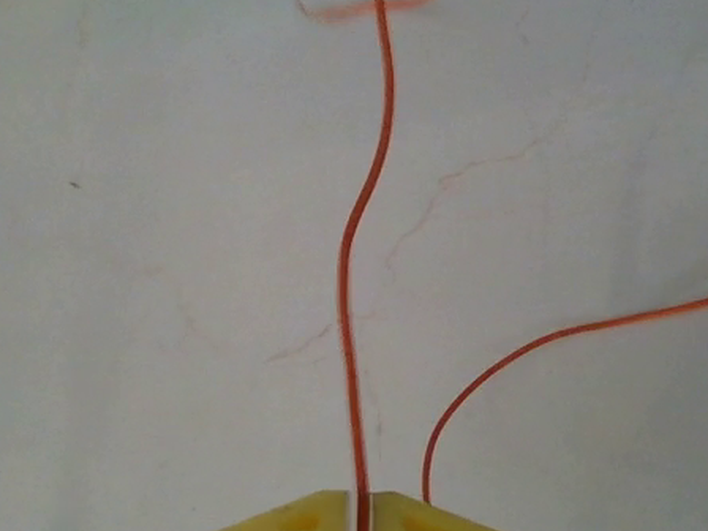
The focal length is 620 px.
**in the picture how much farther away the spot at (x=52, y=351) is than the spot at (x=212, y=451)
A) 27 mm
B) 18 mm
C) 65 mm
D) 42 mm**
D) 42 mm

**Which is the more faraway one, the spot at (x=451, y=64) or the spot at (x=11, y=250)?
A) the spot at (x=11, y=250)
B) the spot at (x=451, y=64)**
A) the spot at (x=11, y=250)

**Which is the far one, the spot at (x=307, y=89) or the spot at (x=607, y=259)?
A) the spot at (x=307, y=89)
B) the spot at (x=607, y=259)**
A) the spot at (x=307, y=89)

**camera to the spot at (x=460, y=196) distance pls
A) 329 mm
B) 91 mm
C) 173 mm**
C) 173 mm

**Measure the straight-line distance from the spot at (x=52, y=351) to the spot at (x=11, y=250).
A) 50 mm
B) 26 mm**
A) 50 mm

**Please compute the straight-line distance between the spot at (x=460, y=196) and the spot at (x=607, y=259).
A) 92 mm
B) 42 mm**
B) 42 mm

